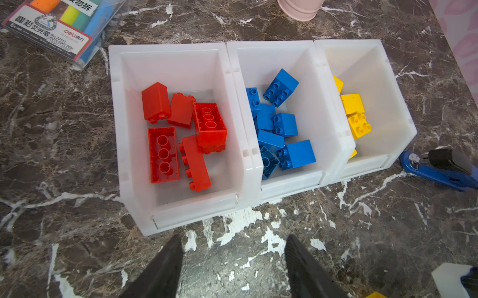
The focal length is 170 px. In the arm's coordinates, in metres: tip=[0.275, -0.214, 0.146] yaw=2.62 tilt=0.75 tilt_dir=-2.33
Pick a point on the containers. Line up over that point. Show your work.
Containers: pixel (197, 215)
Going straight down, the gripper lands at: (211, 220)
Error right in the image ≈ -0.016 m
Error up in the image ≈ 0.006 m
Image right, in the arm's axes = (cos(yaw), sin(yaw)) = (cos(2.62), sin(2.62)) = (-0.867, 0.498)
Image up, in the arm's axes = (-sin(yaw), cos(yaw)) = (-0.498, -0.867)
Move = error right · image right + error up · image up = -0.016 · (-0.867, 0.498) + 0.006 · (-0.498, -0.867) = (0.011, -0.013) m
Target = tip + move = (0.275, -0.214) + (0.011, -0.013) = (0.286, -0.227) m
Distance to move = √(0.011² + (-0.013)²) = 0.017 m
Lined up to begin with (within 0.02 m)? 0.017 < 0.02, so yes
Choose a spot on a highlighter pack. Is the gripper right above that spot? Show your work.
Highlighter pack: pixel (51, 28)
Going straight down, the gripper lands at: (211, 220)
Error right in the image ≈ -0.212 m
Error up in the image ≈ 0.224 m
Image right, in the arm's axes = (cos(yaw), sin(yaw)) = (cos(2.62), sin(2.62)) = (-0.867, 0.498)
Image up, in the arm's axes = (-sin(yaw), cos(yaw)) = (-0.498, -0.867)
Move = error right · image right + error up · image up = -0.212 · (-0.867, 0.498) + 0.224 · (-0.498, -0.867) = (0.072, -0.300) m
Target = tip + move = (0.275, -0.214) + (0.072, -0.300) = (0.347, -0.514) m
Distance to move = √(0.072² + (-0.300)²) = 0.309 m
Lined up (within 0.02 m)? 0.309 ≥ 0.02, so no
